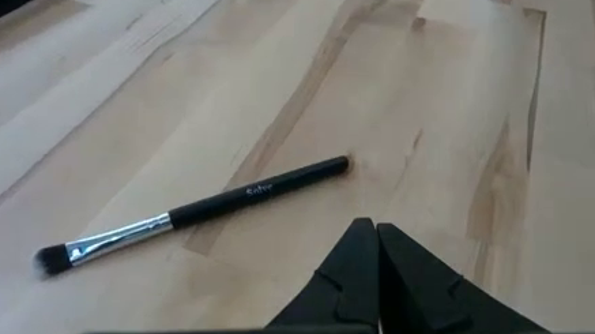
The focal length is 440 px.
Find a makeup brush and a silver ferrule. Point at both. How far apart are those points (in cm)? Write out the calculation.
Makeup brush: at (59, 256), depth ≈ 17.2 cm
Silver ferrule: at (86, 248), depth ≈ 17.6 cm
Difference in the image plane ≈ 0.9 cm
Depth difference = 17.6 − 17.2 = 0.4 cm
Distance = √(difference in the image plane² + depth difference²) = √(0.9² + 0.4²) = 1.0 cm
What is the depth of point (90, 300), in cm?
16.5
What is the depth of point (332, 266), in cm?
7.9
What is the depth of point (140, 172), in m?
0.209
